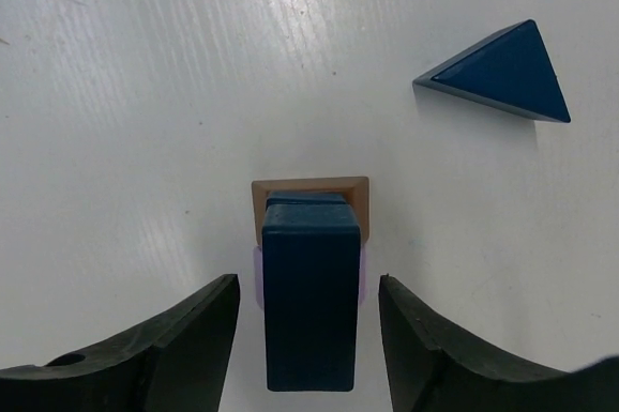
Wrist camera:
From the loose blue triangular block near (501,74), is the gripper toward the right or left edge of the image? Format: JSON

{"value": "left"}

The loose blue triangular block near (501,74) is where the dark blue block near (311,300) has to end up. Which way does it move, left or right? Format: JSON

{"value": "right"}

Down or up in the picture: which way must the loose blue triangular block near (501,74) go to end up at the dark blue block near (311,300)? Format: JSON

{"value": "down"}

